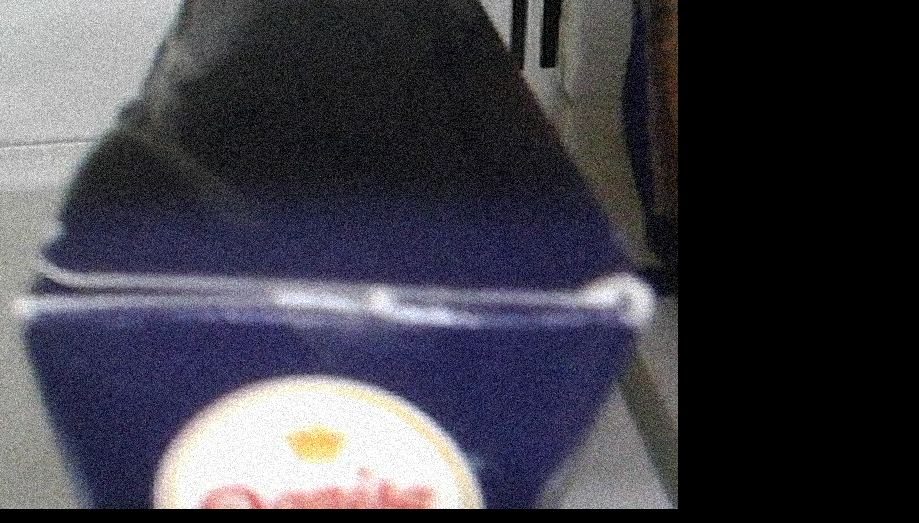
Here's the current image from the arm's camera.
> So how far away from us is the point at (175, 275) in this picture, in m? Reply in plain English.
Its depth is about 0.059 metres.
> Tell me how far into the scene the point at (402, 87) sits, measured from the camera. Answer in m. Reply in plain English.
Depth: 0.080 metres.
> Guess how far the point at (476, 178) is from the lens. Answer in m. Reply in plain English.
Approximately 0.068 metres.
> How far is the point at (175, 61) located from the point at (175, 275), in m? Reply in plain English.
approx 0.033 metres
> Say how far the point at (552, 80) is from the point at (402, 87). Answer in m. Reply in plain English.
Just about 0.276 metres.
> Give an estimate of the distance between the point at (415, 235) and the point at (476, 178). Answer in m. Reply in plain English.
Estimated: 0.009 metres.
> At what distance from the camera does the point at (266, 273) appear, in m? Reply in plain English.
Around 0.059 metres.
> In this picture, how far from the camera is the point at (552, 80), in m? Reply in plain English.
Depth: 0.342 metres.
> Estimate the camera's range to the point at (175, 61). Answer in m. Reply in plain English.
Roughly 0.086 metres from the viewpoint.
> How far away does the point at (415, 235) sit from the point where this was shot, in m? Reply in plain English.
Depth: 0.062 metres.
